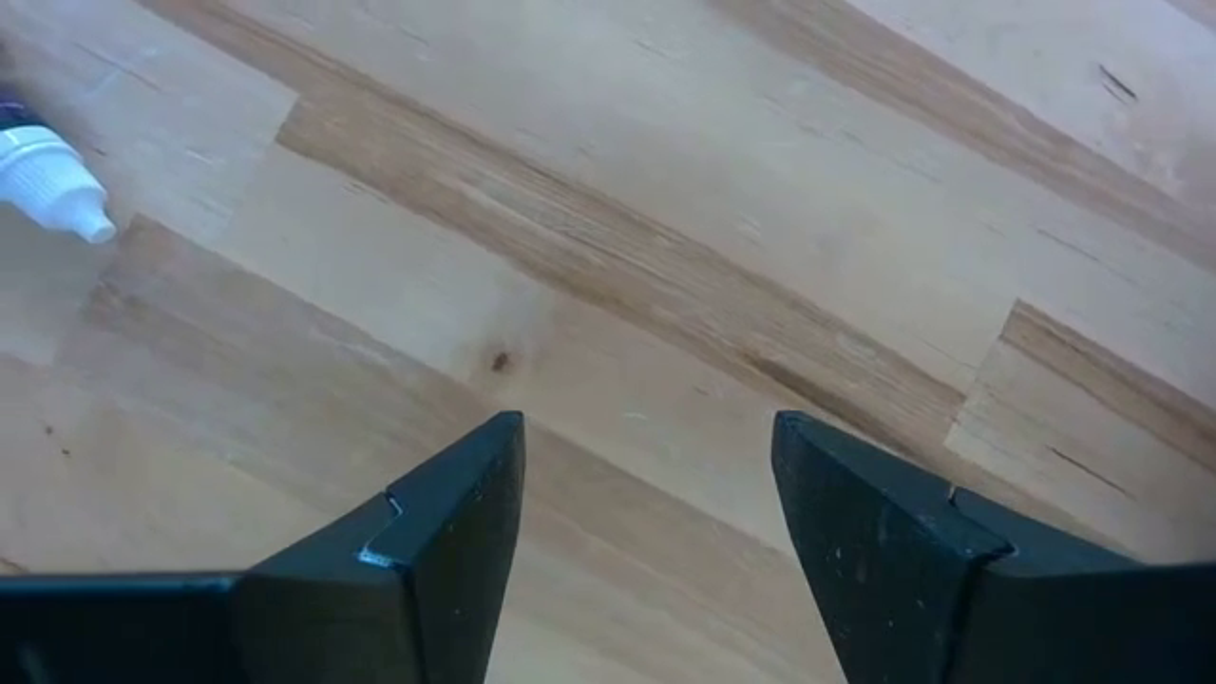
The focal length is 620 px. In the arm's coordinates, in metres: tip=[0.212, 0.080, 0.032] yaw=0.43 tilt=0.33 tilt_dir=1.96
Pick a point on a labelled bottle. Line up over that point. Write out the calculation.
Labelled bottle: at (52, 189)
Spot straight below the gripper: (645, 410)
Error right in the image ≈ -0.129 m
Error up in the image ≈ 0.049 m
Image right, in the arm's axes = (cos(yaw), sin(yaw)) = (cos(0.43), sin(0.43)) = (0.909, 0.417)
Image up, in the arm's axes = (-sin(yaw), cos(yaw)) = (-0.417, 0.909)
Move = error right · image right + error up · image up = -0.129 · (0.909, 0.417) + 0.049 · (-0.417, 0.909) = (-0.138, -0.009) m
Goal = tip + move = (0.212, 0.080) + (-0.138, -0.009) = (0.074, 0.071) m
Length of the move = √((-0.138)² + (-0.009)²) = 0.138 m
Lined up already (within 0.02 m)? 0.138 ≥ 0.02, so no
